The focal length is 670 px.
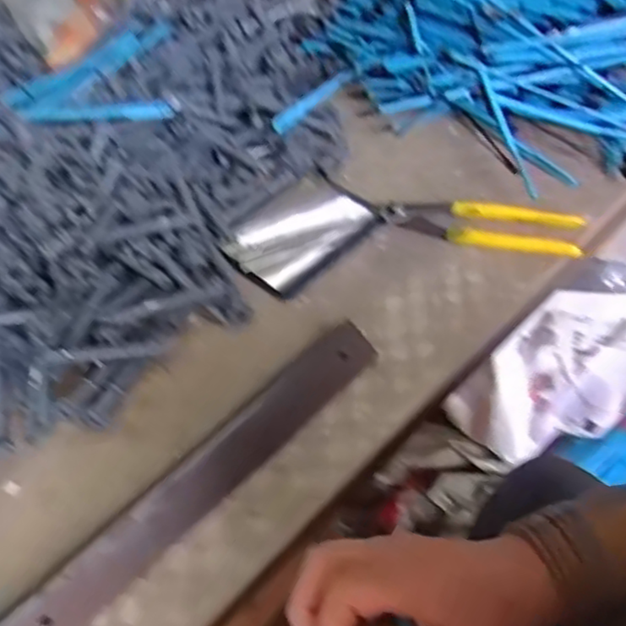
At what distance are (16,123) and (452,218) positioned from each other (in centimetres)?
39.9

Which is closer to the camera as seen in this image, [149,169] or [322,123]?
[149,169]

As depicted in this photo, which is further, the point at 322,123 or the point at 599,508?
the point at 322,123

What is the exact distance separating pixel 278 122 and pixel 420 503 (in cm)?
67.9

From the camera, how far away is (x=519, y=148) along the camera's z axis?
24.33 inches

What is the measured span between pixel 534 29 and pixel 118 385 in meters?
0.46

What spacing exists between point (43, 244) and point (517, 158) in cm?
42.6

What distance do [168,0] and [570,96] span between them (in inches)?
19.11

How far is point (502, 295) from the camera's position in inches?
21.06

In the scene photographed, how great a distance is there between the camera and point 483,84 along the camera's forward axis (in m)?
0.60

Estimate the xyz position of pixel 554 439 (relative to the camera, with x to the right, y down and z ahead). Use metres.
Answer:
(0.371, 0.194, 1.028)

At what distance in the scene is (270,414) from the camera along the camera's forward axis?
18.76 inches

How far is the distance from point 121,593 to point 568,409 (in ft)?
2.50

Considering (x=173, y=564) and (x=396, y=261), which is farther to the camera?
(x=396, y=261)

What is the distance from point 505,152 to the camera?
2.054ft

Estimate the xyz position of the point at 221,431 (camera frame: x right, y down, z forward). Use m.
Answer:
(-0.063, 0.082, 0.465)

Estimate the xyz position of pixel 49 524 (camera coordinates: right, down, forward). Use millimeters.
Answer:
(-181, 145, 461)

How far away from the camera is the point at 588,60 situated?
1.937 ft

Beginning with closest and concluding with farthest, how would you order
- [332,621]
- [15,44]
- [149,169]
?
[332,621] → [149,169] → [15,44]

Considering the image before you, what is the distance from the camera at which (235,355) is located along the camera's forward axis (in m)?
0.53

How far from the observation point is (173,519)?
43.6 centimetres

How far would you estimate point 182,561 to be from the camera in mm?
432

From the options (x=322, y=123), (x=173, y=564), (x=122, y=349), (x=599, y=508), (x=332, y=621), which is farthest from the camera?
(x=322, y=123)
